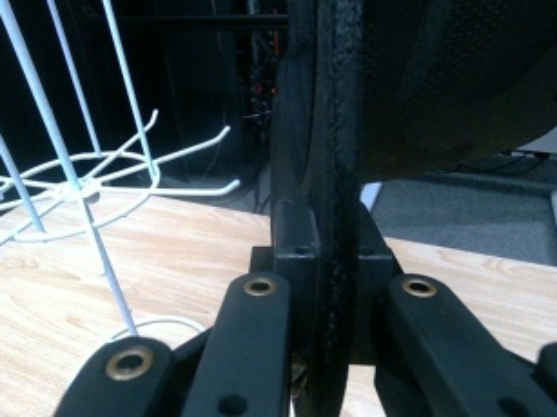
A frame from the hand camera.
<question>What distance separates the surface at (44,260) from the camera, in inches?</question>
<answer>The z-distance from the camera to the surface at (44,260) is 20.1 inches.</answer>
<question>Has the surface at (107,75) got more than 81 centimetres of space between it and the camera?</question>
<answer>Yes.</answer>
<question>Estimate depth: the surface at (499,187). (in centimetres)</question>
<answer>From where the picture was taken, the surface at (499,187) is about 179.6 centimetres away.</answer>
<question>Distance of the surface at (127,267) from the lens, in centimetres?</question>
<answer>The surface at (127,267) is at a depth of 49.1 centimetres.</answer>
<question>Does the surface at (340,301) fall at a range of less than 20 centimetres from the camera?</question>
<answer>Yes.</answer>
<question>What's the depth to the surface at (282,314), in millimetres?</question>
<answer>From the lens, the surface at (282,314) is about 66 millimetres away.</answer>
